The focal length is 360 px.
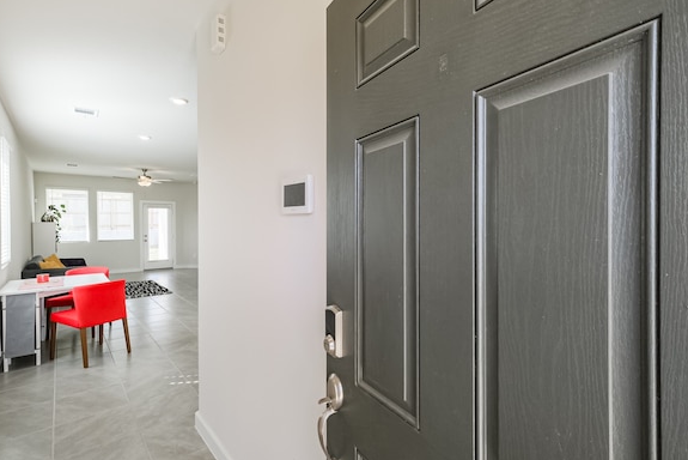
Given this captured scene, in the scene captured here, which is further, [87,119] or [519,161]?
[87,119]

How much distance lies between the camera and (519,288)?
0.49m

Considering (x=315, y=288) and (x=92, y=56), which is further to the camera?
(x=92, y=56)

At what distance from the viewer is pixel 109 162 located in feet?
24.5

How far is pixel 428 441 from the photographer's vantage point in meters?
0.62

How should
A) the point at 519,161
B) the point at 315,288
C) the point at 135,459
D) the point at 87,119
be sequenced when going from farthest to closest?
1. the point at 87,119
2. the point at 135,459
3. the point at 315,288
4. the point at 519,161

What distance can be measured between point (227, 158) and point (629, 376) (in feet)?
6.39

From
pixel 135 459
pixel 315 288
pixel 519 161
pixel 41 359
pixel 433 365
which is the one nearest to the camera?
pixel 519 161

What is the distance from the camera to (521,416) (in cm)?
49

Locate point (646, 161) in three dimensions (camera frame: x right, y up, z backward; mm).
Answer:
(299, 68, -370)

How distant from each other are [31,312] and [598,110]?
4778 millimetres

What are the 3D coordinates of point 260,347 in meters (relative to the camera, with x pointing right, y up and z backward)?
(-0.39, -0.54, -1.65)

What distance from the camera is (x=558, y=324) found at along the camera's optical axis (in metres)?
0.45

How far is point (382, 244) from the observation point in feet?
2.45

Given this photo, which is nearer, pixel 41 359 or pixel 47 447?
pixel 47 447

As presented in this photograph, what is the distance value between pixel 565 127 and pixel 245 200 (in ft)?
5.07

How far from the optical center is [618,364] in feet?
1.29

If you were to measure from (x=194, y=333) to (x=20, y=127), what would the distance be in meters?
3.78

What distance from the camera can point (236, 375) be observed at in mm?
1887

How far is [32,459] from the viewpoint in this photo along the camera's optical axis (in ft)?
6.90

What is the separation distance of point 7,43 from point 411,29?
11.3 ft

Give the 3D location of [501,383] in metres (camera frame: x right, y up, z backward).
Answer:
(0.22, -0.21, -0.51)

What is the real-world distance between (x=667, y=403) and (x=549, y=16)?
438 mm
